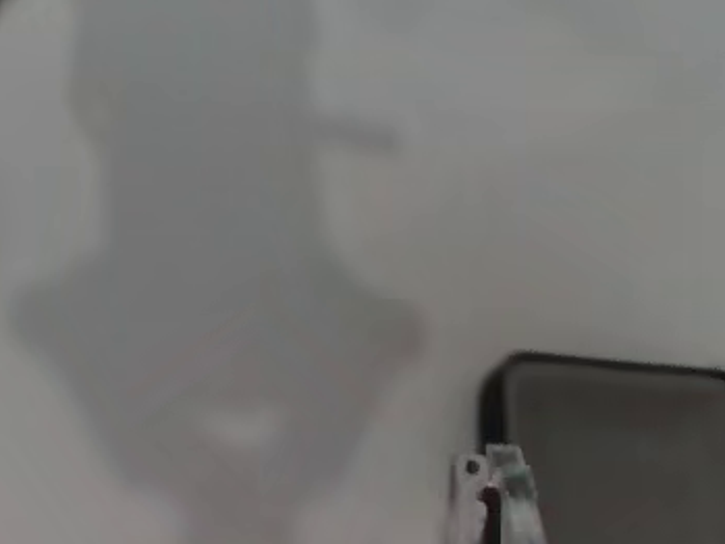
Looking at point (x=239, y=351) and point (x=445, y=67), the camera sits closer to point (x=239, y=351).
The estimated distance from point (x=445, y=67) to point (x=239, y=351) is 4.4 inches.
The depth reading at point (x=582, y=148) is 14.6 inches.
